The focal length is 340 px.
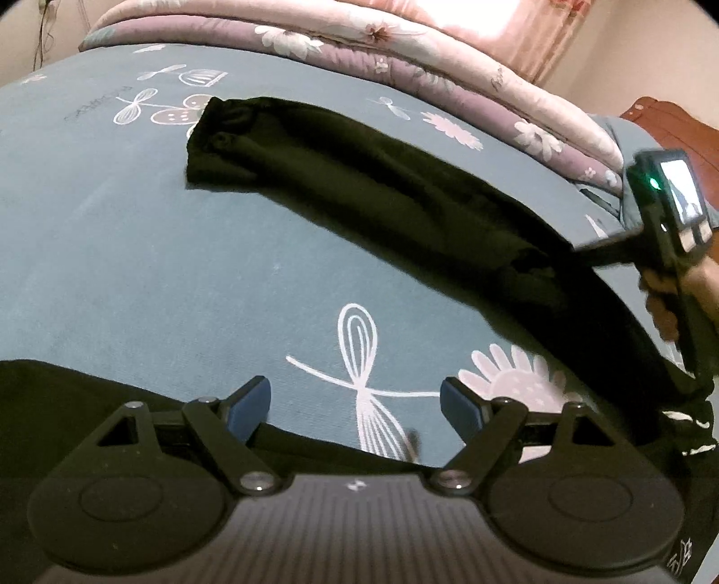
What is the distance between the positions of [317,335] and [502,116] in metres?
0.839

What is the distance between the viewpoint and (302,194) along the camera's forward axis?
26.7 cm

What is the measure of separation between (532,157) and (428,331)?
81.9 cm

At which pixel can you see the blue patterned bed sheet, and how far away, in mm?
(135, 270), 186 mm

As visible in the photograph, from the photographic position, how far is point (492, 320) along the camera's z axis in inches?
10.38

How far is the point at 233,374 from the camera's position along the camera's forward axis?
167mm

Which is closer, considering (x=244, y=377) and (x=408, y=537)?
(x=408, y=537)

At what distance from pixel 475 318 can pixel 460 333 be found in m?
0.026

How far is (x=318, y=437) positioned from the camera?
16.0 centimetres

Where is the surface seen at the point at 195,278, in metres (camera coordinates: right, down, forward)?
(-0.101, -0.016, 0.197)

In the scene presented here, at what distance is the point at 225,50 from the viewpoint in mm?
615

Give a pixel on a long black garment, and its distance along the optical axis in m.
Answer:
(360, 180), 0.259 m

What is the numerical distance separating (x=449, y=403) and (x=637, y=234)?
0.216 m

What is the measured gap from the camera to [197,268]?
0.203 metres

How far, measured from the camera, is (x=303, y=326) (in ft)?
0.658

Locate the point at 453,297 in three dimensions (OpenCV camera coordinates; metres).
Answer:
(0.081, -0.005, 0.266)

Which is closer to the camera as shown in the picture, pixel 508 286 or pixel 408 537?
pixel 408 537

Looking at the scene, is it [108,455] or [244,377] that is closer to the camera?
[108,455]

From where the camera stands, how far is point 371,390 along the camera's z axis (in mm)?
187
